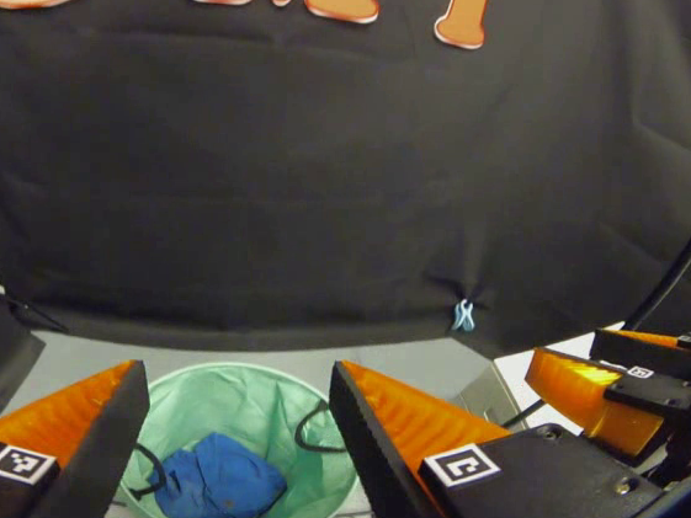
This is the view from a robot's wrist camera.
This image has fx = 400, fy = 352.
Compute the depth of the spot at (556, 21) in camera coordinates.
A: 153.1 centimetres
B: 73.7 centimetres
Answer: B
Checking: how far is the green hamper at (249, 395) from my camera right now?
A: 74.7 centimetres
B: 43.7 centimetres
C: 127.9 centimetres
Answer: A
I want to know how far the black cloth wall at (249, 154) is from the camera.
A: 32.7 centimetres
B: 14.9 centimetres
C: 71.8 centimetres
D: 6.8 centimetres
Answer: C
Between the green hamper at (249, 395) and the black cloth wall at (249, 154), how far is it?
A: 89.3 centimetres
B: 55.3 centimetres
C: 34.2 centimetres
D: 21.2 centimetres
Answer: B
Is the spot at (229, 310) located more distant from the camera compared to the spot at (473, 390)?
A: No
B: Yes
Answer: B
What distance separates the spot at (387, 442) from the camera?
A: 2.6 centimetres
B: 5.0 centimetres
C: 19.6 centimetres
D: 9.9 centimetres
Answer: D
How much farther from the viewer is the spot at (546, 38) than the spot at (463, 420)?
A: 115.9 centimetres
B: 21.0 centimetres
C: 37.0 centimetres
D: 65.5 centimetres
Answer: D
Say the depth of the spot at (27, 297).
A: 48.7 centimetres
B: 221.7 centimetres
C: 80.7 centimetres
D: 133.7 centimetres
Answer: C
